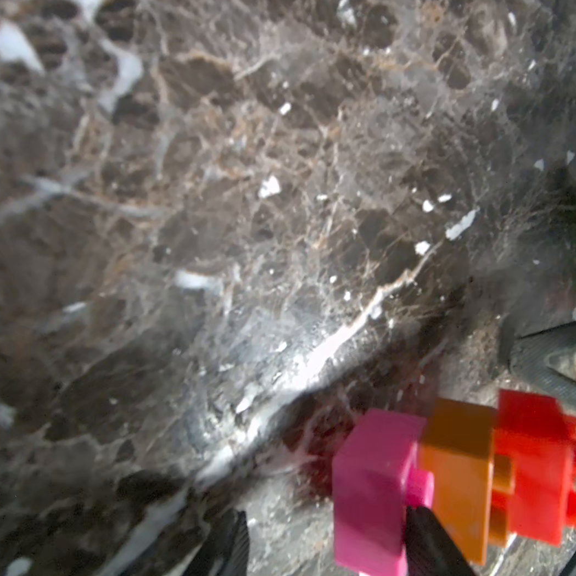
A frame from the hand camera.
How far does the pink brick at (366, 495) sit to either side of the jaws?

1.2 cm to the right

